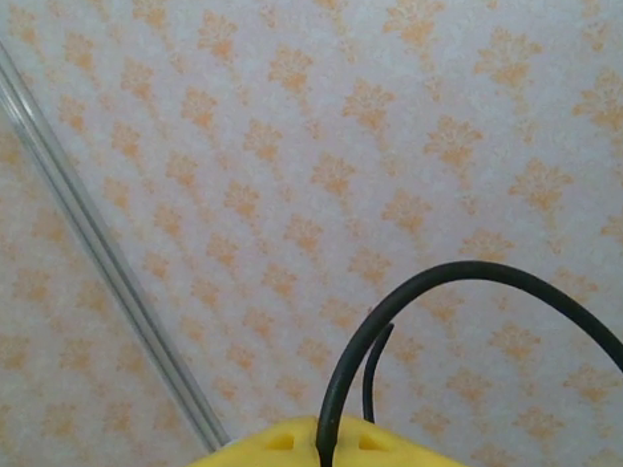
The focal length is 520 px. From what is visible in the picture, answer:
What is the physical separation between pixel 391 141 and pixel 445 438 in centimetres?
42.2

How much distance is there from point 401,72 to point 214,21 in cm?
21.9

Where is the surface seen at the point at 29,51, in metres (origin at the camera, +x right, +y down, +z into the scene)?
(-0.383, -0.249, 0.725)

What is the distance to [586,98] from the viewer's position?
441 millimetres

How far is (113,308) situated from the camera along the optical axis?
84.2 cm

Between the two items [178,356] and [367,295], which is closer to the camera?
[367,295]

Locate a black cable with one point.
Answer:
(500,280)

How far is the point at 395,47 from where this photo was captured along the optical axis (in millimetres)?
499

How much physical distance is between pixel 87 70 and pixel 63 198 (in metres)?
0.201

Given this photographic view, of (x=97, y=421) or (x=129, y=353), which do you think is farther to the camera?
(x=129, y=353)

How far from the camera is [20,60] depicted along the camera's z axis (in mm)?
742

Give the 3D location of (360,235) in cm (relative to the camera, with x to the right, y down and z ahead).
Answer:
(5.9, 0.3, 61.5)

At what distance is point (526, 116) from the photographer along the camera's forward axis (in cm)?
47.0

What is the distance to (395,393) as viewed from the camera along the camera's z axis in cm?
70.7

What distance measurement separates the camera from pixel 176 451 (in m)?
0.890

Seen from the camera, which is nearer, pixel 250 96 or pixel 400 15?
pixel 400 15

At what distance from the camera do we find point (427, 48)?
48.5 centimetres

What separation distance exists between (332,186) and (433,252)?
0.452ft
